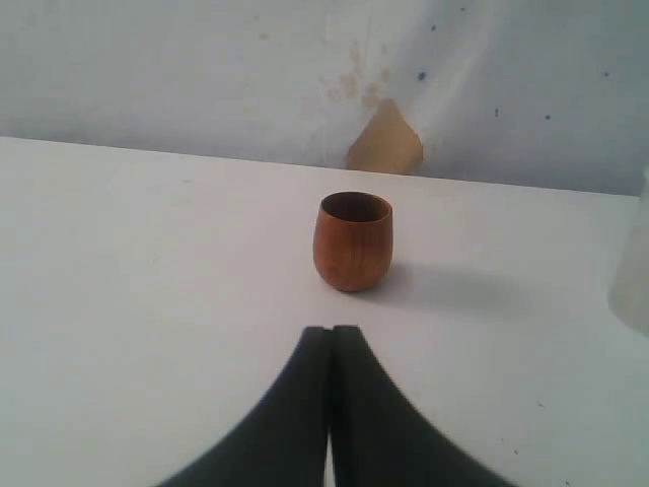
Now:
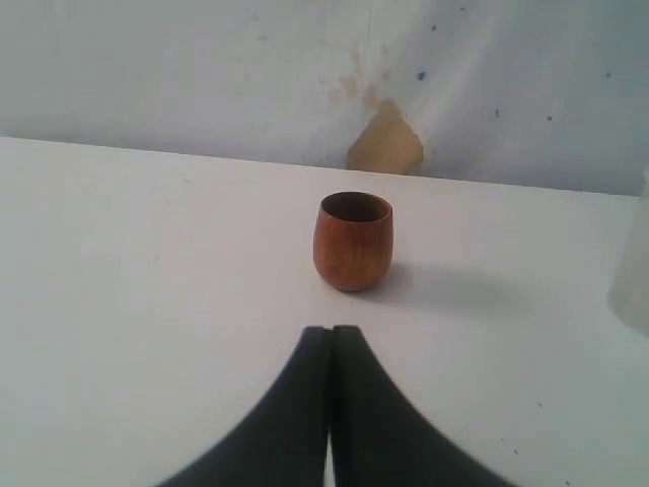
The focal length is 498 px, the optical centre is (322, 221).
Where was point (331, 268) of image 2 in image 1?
[330, 268]
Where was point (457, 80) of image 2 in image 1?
[457, 80]
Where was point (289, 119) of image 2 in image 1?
[289, 118]
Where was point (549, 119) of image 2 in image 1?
[547, 117]
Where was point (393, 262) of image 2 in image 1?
[393, 262]
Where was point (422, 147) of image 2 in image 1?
[422, 147]
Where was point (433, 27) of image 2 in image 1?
[433, 27]
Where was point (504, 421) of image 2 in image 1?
[504, 421]
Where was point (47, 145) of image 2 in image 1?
[46, 145]
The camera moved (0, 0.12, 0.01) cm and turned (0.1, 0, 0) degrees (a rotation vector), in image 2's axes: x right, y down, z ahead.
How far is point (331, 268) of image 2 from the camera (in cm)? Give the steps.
Same point in image 1: (330, 268)
Lens distortion: small
With the camera's turn undone = (330, 268) rotated by (-0.1, 0, 0) degrees = (330, 269)
Parallax in x = 330 − 331 = -1 px, too small to triangulate
Depth ≈ 44.0 cm
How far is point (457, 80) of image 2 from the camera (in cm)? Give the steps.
Same point in image 1: (457, 80)
Lens distortion: small
With the camera's turn undone = (457, 80) rotated by (-0.1, 0, 0) degrees = (457, 81)
Parallax in y = 81 − 80 = 1 px, too small to triangulate
Depth ≈ 68.4 cm
